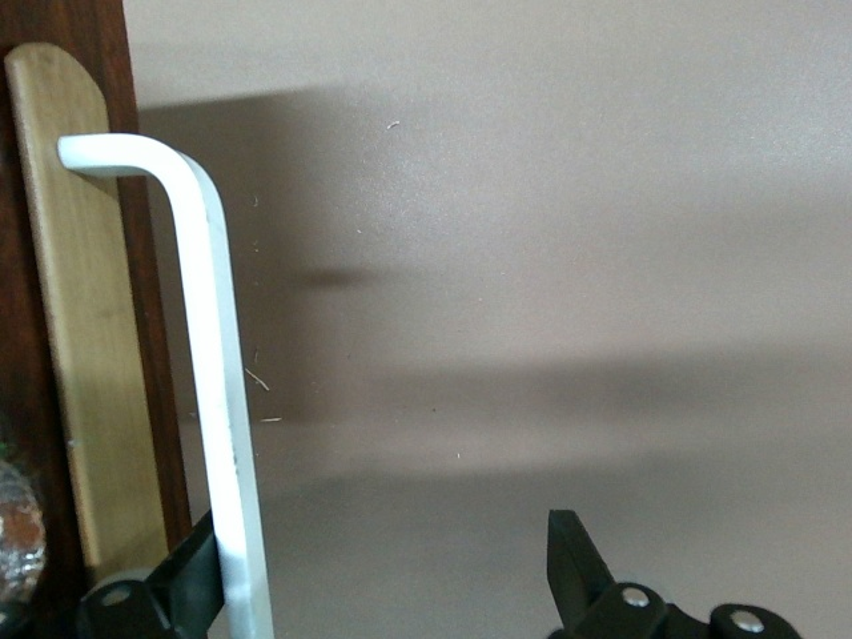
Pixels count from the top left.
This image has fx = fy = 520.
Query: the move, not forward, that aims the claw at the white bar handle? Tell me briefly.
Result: Approximately 6.7 cm to the left and 10.6 cm up.
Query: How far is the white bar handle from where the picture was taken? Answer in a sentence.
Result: The white bar handle sits about 12.2 cm away.
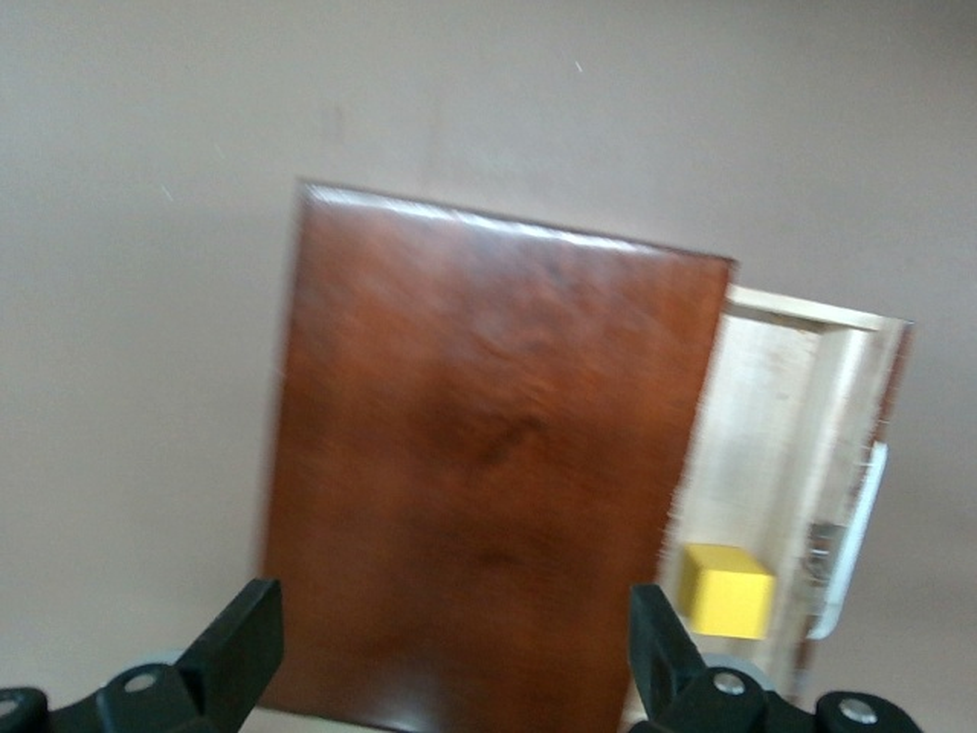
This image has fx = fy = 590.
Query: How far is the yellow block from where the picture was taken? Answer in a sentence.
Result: The yellow block sits about 41.0 cm away.
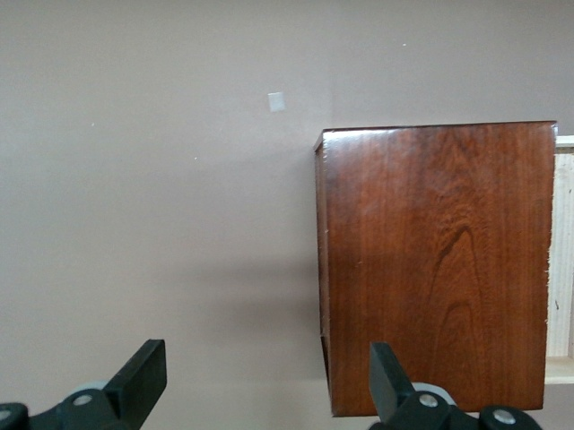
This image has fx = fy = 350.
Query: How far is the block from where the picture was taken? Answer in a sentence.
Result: The block sits about 38.8 cm away.
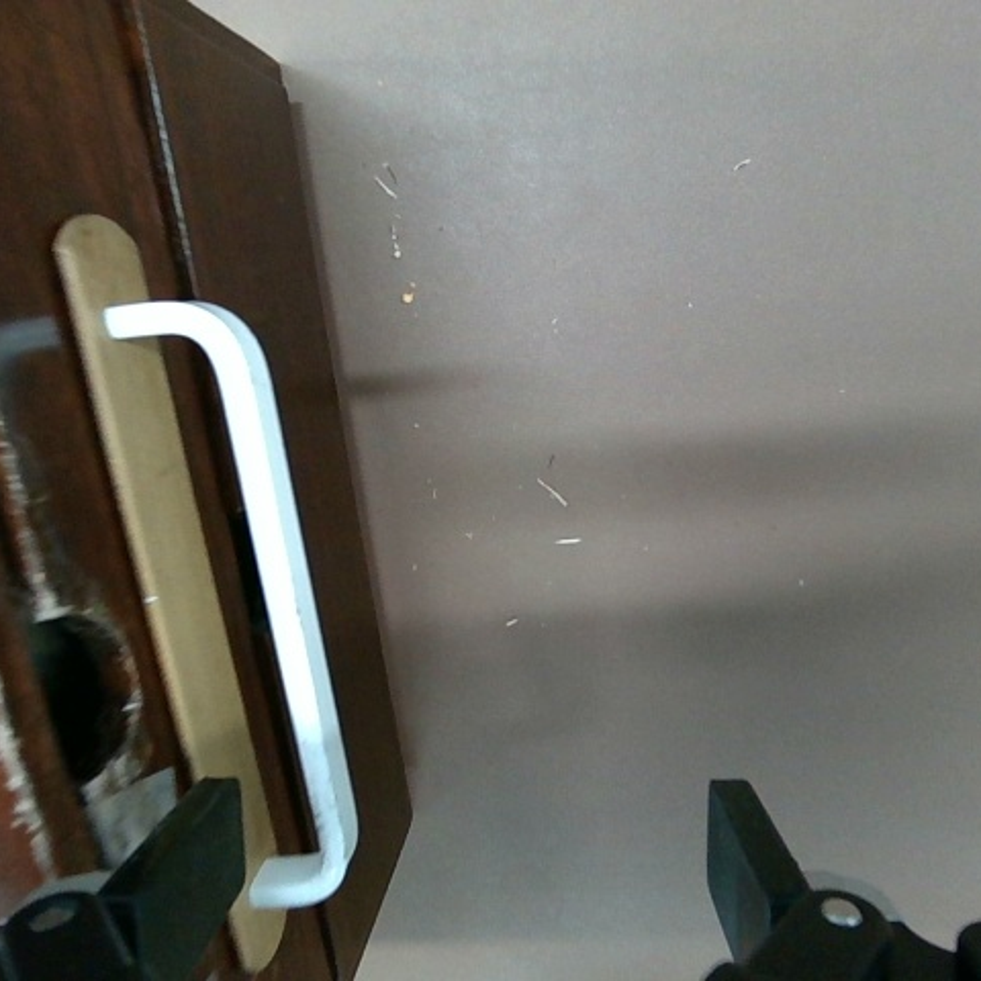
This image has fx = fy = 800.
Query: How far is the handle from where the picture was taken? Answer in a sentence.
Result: The handle sits about 20.4 cm away.
